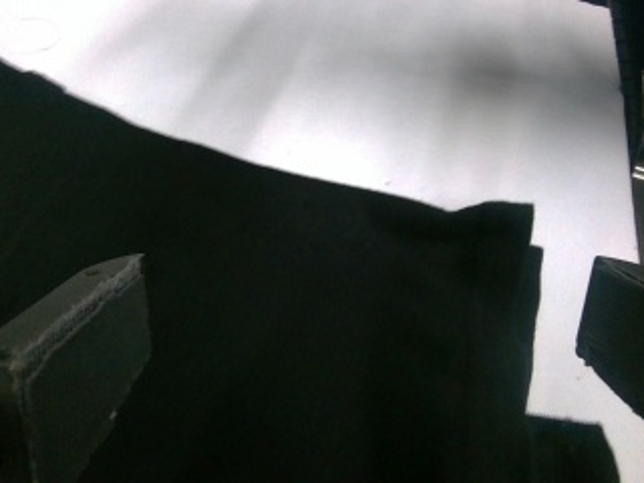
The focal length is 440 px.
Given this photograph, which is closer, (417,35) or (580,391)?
(580,391)

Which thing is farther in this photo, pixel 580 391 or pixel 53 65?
pixel 53 65

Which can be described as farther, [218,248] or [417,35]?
[417,35]

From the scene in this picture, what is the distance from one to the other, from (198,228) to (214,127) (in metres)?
0.063

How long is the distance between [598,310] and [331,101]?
0.589ft

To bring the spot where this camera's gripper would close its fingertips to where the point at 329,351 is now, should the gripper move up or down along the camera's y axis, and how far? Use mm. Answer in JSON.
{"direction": "down", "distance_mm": 32}

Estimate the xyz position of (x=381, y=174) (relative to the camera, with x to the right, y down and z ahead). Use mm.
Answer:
(29, -33, 212)

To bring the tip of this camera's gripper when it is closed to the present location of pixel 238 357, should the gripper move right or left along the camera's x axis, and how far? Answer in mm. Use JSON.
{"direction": "left", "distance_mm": 40}

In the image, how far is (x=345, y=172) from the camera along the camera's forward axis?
0.210m

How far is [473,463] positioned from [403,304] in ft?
0.192

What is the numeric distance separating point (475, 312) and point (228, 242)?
10.2 cm

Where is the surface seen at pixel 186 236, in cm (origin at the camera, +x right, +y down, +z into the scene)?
(-5.5, -0.2, 17.8)

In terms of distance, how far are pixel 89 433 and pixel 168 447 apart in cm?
8.0

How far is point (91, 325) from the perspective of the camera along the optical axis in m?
0.067

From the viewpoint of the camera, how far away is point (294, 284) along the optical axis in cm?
17.1

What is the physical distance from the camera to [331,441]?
0.467ft

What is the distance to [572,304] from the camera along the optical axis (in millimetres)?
184

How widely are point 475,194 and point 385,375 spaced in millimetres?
103

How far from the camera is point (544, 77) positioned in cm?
25.9

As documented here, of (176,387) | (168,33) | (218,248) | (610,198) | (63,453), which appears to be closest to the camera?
(63,453)

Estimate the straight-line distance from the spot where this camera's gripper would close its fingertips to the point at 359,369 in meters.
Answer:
0.057

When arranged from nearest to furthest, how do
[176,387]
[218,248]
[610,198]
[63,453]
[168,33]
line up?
1. [63,453]
2. [176,387]
3. [218,248]
4. [610,198]
5. [168,33]

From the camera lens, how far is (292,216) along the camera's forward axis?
18.7 cm

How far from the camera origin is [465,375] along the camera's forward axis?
0.156 meters

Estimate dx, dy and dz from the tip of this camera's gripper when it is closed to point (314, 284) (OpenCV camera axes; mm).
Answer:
(-13, 9, 58)

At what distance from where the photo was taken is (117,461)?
0.135 metres

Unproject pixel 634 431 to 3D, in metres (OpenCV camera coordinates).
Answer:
(0.116, 0.071, 0.160)
